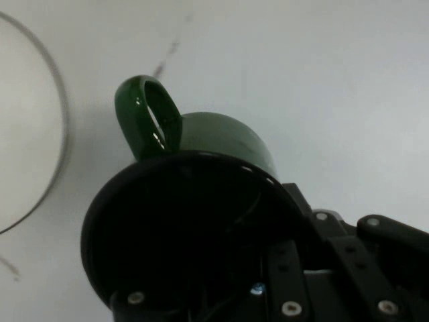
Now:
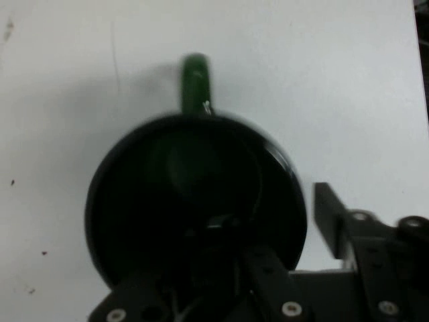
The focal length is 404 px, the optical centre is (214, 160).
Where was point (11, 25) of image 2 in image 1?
[176, 44]
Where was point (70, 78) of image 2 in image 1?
[209, 86]
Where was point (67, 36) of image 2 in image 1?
[211, 56]
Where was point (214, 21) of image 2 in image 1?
[319, 53]
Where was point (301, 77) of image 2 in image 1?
[382, 99]
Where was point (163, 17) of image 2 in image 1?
[282, 48]
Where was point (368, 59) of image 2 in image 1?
out of view
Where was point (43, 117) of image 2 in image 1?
[186, 112]
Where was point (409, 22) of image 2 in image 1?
out of view
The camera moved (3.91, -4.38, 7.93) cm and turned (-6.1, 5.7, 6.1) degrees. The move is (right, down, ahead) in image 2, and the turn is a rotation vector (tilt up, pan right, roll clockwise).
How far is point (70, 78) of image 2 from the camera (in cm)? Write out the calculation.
Same point in image 1: (209, 86)
Lens distortion: small
With the camera's turn undone = (209, 86) rotated by (6.1, -5.7, -6.1) degrees = (158, 43)
Shift in x = 158 - 70 = 88 px
Pixels from centre = 158 - 214 = -56 px
Depth = (focal length * move right - pixels from centre * move ahead) / shift = (404 * 3.91 - (-56) * 7.93) / 88 = (1579.64 - (-444.08)) / 88 = 2023.72 / 88 = 23.0 cm
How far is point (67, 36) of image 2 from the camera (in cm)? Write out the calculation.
Same point in image 1: (211, 56)
Lens distortion: small
With the camera's turn undone = (211, 56) rotated by (6.1, -5.7, -6.1) degrees = (156, 11)
Shift in x = 156 - 67 = 89 px
Pixels from centre = 156 - 214 = -58 px
Depth = (focal length * move right - pixels from centre * move ahead) / shift = (404 * 3.91 - (-58) * 7.93) / 89 = (1579.64 - (-459.94)) / 89 = 2039.58 / 89 = 22.9 cm
